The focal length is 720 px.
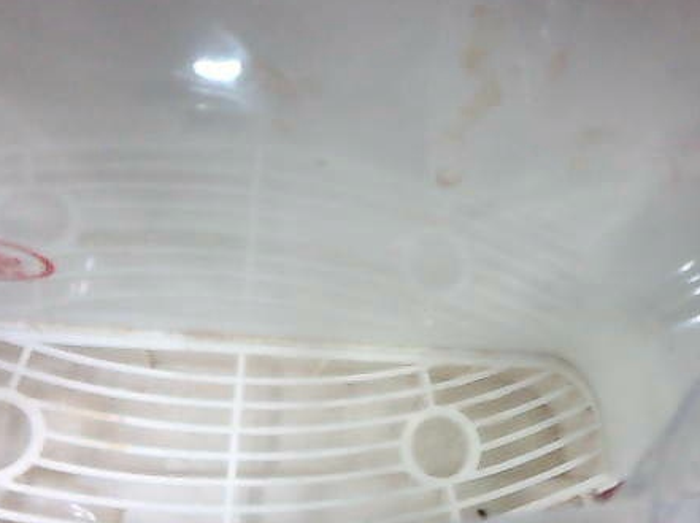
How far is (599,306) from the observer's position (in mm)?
175

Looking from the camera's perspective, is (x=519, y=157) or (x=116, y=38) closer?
(x=116, y=38)

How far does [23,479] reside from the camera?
19.5cm

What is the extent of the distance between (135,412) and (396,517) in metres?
0.08

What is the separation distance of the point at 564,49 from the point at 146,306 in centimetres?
13.4

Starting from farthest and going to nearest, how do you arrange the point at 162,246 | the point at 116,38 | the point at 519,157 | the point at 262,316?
1. the point at 262,316
2. the point at 162,246
3. the point at 519,157
4. the point at 116,38

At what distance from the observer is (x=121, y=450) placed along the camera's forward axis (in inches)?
7.91

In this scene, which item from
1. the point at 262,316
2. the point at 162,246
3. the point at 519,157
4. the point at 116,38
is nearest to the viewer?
the point at 116,38

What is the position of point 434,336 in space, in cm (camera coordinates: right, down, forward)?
(2.4, 2.2, 20.6)

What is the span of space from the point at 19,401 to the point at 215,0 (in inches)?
6.07

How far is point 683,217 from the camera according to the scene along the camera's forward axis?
12.6 centimetres

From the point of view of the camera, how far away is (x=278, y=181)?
0.394 feet

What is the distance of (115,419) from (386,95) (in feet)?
0.47

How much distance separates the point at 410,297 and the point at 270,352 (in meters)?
0.06

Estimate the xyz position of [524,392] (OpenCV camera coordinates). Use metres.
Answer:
(0.055, 0.041, 0.222)

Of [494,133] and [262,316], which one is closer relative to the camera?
[494,133]

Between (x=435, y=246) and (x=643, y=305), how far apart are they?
6.1 centimetres

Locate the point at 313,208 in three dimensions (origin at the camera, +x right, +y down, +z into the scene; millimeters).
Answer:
(-6, -9, 129)

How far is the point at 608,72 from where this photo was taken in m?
0.09

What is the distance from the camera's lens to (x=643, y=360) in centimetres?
19.1

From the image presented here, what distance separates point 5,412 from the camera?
0.20m

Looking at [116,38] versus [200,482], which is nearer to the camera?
[116,38]

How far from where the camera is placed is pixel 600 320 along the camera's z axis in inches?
7.24
